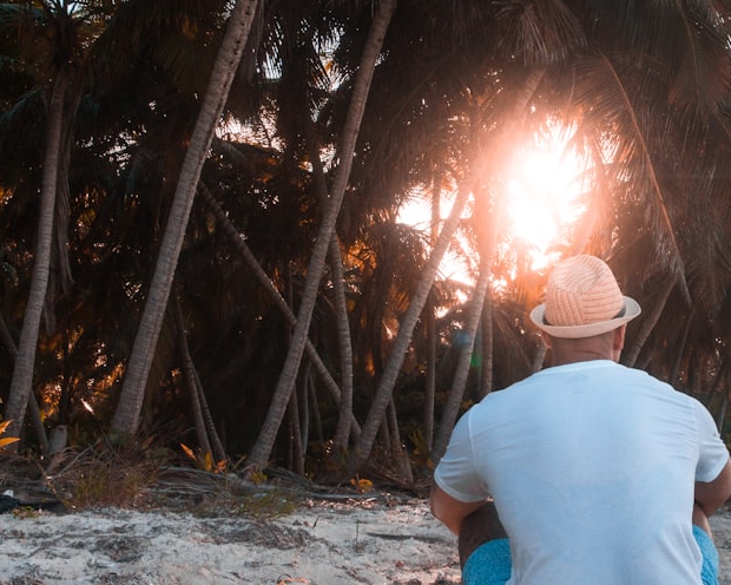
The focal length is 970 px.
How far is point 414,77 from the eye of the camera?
11.9m

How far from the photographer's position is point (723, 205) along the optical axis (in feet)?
40.0

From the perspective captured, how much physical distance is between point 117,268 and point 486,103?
26.3 feet

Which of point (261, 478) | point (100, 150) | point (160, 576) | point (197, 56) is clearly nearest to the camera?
point (160, 576)

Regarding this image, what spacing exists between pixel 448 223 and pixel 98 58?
4.21m

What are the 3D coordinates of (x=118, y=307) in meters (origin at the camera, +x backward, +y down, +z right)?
(-17.48, 0.27, -4.45)

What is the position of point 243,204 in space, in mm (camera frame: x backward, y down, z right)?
(-16079, -1451, -2019)

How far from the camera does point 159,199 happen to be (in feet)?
50.6

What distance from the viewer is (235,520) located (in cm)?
558

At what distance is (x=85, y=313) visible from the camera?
17.7 m

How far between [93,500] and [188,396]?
534 inches

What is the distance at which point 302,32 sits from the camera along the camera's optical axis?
11.5 m

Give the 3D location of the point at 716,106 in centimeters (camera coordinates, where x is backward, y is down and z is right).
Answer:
(-1094, -207, 391)

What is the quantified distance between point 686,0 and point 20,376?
27.3 ft

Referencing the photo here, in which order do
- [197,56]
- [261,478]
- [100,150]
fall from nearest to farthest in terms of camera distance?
1. [261,478]
2. [197,56]
3. [100,150]

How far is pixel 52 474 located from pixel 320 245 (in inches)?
180

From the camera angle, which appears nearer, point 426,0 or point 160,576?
point 160,576

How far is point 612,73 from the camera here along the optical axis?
37.7ft

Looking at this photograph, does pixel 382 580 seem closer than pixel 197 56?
Yes

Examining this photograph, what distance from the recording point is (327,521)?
238 inches

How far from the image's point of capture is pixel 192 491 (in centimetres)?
711

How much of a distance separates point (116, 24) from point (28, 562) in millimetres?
7065
